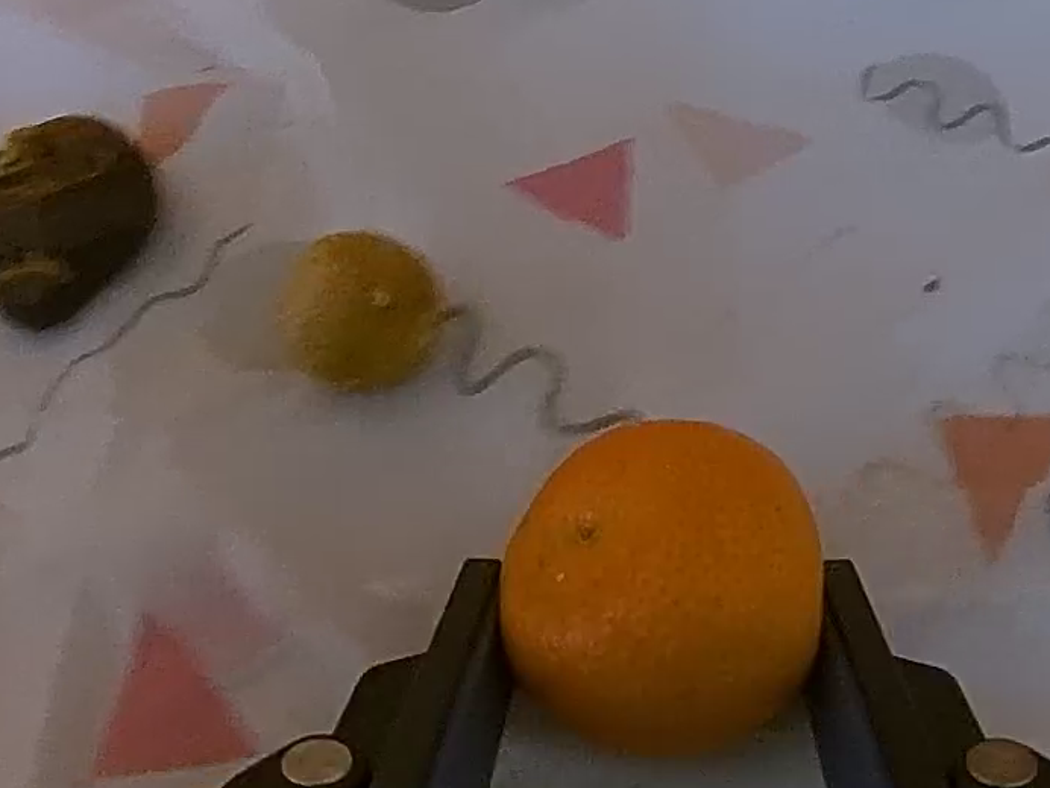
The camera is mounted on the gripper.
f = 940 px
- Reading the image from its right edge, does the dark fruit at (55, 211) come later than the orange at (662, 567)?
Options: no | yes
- yes
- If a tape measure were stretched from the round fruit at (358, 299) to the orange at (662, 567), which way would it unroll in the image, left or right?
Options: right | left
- right
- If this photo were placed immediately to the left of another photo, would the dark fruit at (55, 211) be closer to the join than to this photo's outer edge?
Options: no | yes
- no
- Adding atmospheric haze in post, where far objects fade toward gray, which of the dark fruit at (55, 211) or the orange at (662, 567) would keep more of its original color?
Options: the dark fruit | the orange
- the orange
